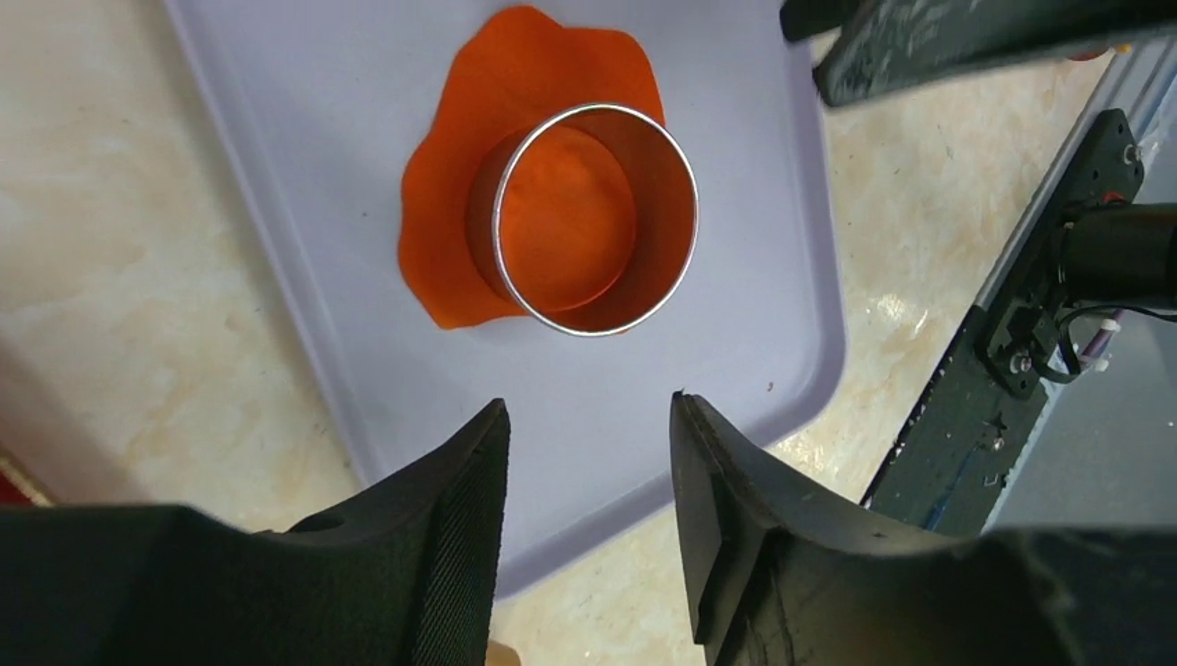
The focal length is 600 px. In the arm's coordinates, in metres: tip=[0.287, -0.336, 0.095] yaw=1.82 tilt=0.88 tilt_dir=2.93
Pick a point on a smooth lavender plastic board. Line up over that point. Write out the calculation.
Smooth lavender plastic board: at (321, 72)
Where the gripper would land: (500, 367)
Error right in the picture: about -0.055 m
Error up in the picture: about 0.091 m
Picture right, in the arm's axes = (cos(yaw), sin(yaw)) = (cos(1.82), sin(1.82)) = (-0.247, 0.969)
Picture up, in the arm's axes = (-sin(yaw), cos(yaw)) = (-0.969, -0.247)
Move = error right * picture right + error up * picture up = -0.055 * (-0.247, 0.969) + 0.091 * (-0.969, -0.247) = (-0.075, -0.076) m
Goal = tip + move = (0.287, -0.336) + (-0.075, -0.076) = (0.212, -0.412) m
Distance to move = sqrt((-0.075)^2 + (-0.076)^2) = 0.107 m
Lined up before the move (within 0.02 m)? 0.107 >= 0.02, so no
